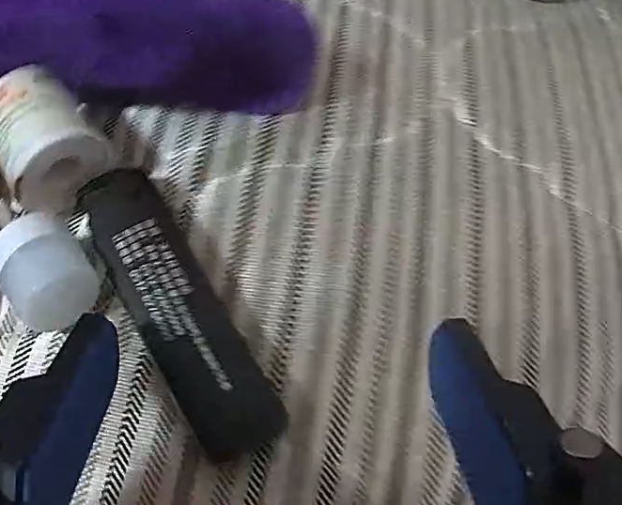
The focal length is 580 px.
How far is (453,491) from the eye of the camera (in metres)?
0.128

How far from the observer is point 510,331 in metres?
0.147

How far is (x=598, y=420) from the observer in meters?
0.138

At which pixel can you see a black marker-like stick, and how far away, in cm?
(182, 292), 13.3 cm

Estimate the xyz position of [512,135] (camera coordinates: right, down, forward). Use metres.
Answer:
(0.066, -0.037, 0.178)

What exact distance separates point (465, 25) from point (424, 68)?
0.033 m

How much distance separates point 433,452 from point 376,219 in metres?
0.065

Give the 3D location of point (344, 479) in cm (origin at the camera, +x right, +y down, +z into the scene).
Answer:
(0.8, 5.3, 12.7)

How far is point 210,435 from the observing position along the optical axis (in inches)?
4.82

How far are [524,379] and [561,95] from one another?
107 millimetres

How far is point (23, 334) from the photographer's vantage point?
0.134 m

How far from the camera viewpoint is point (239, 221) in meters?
0.155

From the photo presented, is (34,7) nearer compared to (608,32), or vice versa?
(34,7)

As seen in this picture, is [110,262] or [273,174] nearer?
[110,262]

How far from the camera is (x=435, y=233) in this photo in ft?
0.521

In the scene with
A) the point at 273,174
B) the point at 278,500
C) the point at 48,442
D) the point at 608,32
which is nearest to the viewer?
the point at 48,442

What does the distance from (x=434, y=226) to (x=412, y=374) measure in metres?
0.043

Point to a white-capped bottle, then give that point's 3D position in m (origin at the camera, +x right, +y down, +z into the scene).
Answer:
(41,268), at (-0.061, 0.005, 0.122)

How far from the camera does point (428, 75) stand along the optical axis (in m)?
0.188
